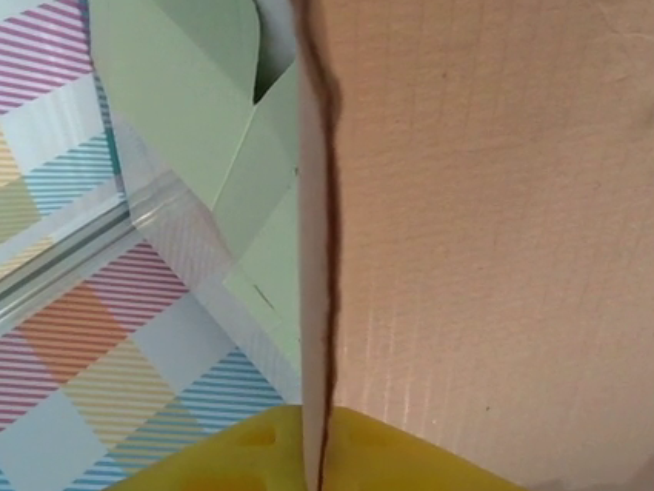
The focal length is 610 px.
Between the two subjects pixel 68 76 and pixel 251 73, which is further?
pixel 68 76

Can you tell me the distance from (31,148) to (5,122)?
1.84 inches

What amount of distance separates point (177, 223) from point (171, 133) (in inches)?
7.35

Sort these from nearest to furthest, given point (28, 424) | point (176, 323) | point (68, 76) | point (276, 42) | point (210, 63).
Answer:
point (276, 42), point (210, 63), point (68, 76), point (28, 424), point (176, 323)

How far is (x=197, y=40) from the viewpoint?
27.3 cm

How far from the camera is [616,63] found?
0.119 m

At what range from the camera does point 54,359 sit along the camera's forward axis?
655 millimetres

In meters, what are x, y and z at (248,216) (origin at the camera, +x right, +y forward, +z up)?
(-0.044, 0.338, 0.017)

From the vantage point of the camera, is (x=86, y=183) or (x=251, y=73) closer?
(x=251, y=73)

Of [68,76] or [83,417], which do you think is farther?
[83,417]

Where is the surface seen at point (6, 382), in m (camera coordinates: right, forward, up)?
(-0.341, 0.635, -0.146)

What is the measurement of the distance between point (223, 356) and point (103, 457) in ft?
0.529

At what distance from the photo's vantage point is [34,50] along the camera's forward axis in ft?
1.431

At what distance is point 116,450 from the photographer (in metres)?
0.629

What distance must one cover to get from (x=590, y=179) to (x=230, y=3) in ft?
0.608

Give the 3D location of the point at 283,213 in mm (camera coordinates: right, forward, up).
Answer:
(-21, 299, 16)

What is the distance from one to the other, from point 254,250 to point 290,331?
0.222 feet

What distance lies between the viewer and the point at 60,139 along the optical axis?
1.766 ft

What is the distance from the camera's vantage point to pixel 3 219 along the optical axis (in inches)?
22.47

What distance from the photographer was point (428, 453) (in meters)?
0.076

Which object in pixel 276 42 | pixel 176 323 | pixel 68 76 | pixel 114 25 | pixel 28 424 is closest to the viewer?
pixel 276 42

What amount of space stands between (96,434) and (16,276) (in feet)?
0.642

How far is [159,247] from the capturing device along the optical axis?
0.643 m
